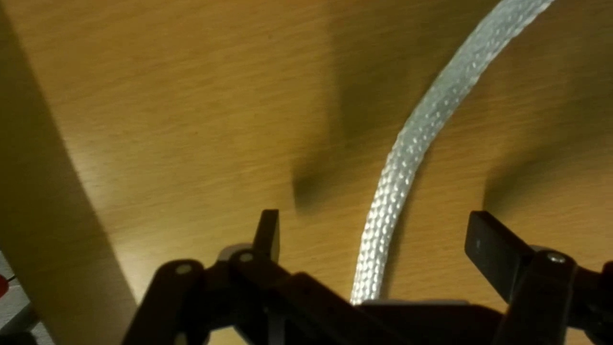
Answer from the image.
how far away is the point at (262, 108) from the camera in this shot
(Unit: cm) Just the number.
15.3
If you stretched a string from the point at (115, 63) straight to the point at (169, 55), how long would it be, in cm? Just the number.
2.3
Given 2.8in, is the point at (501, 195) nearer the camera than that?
No
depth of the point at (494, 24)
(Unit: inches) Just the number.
5.3
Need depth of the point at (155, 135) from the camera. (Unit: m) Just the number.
0.158
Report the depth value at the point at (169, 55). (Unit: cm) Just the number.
14.6
